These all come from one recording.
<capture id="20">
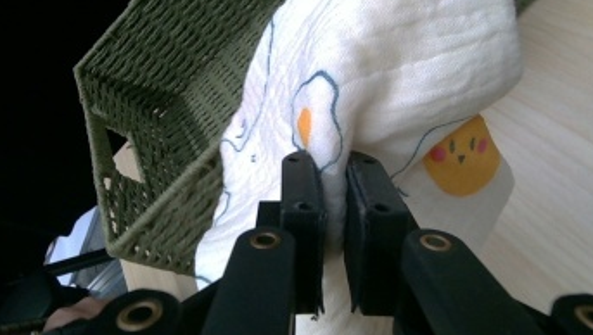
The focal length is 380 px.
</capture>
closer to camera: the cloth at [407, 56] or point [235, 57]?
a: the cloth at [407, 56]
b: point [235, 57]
a
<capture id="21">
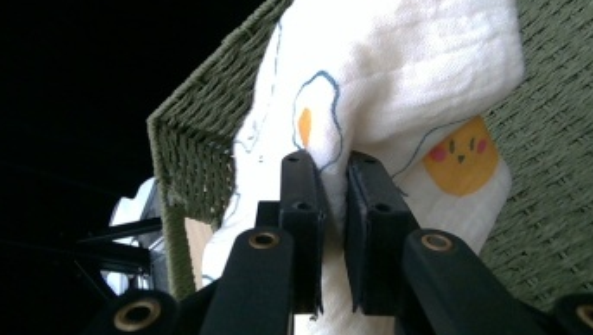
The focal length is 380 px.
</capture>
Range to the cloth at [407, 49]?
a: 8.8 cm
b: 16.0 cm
a
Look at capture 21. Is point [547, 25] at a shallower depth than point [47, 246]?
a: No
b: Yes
b
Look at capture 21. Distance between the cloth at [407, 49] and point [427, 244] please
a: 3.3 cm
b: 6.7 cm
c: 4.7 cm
c
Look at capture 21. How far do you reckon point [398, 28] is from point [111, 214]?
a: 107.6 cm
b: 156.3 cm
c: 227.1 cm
b
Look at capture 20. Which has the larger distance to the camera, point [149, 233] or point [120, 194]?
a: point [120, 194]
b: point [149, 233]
a
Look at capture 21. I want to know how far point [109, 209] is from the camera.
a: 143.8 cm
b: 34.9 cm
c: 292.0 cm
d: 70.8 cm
a
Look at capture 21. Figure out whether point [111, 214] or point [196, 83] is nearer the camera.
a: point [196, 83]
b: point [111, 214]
a
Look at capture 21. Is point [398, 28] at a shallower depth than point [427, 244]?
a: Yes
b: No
b
